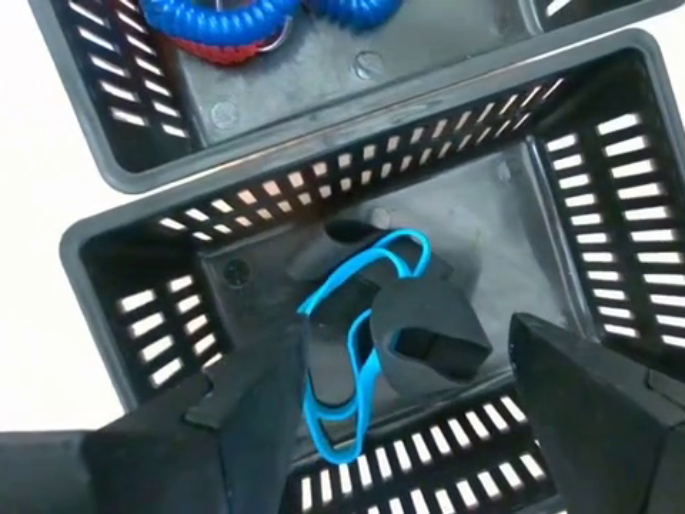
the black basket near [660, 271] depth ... 0.132m
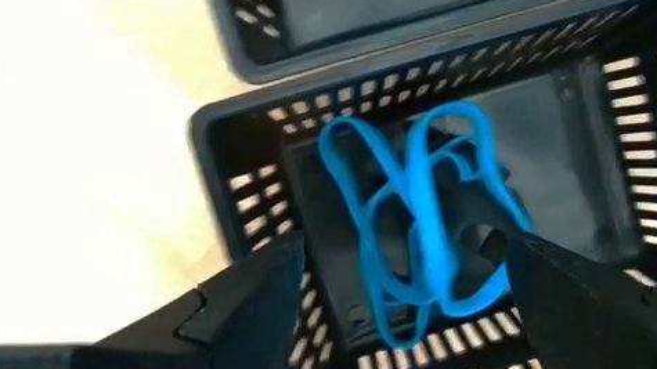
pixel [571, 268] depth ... 0.080m
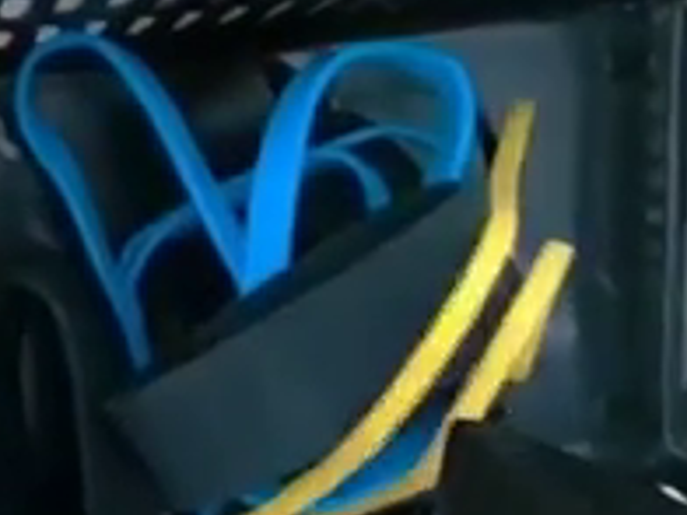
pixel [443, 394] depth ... 0.155m
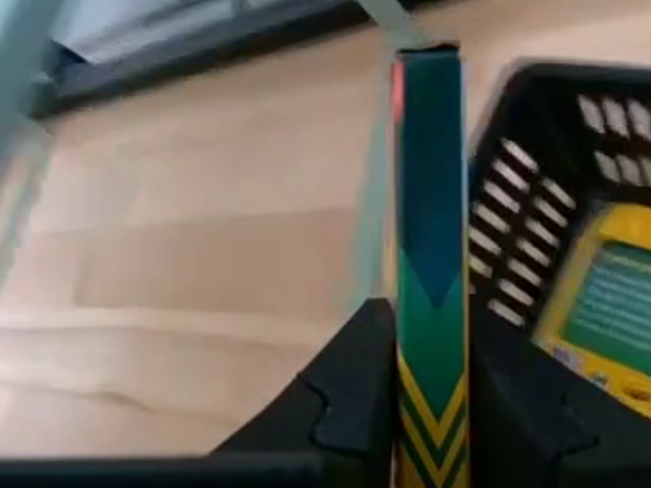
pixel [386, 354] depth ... 0.081m
